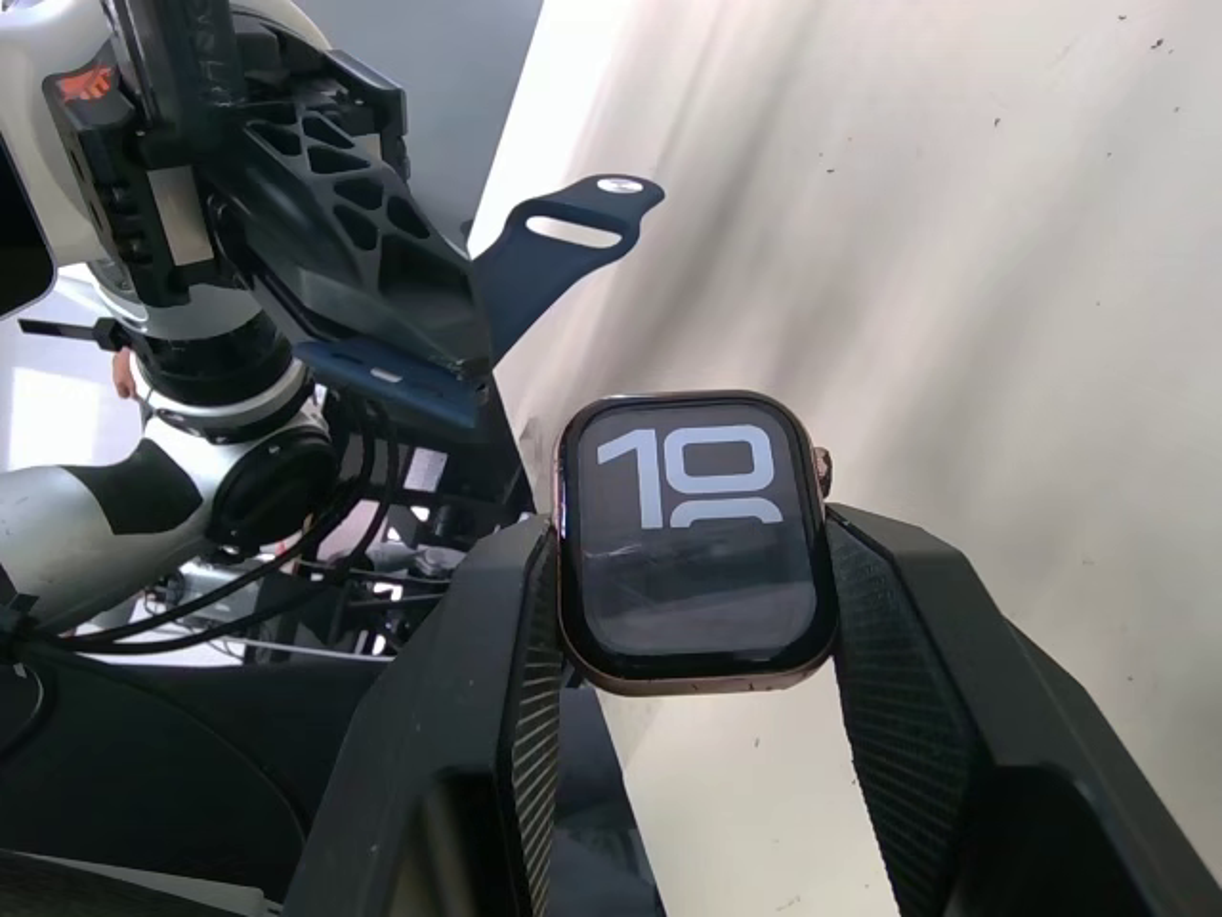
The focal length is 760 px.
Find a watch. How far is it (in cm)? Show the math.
Location: (692, 535)
Opposite edges: (688, 394), (703, 692)
Apparent size = sqrt((703 - 688)^2 + (692 - 394)^2) = 298 px
True size: about 3.9 cm
Distance = focal length * true size / apparent size = 760 * 3.9 / 298 = 9.9 cm
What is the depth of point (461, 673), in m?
0.066
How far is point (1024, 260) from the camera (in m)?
0.142
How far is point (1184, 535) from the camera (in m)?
0.107
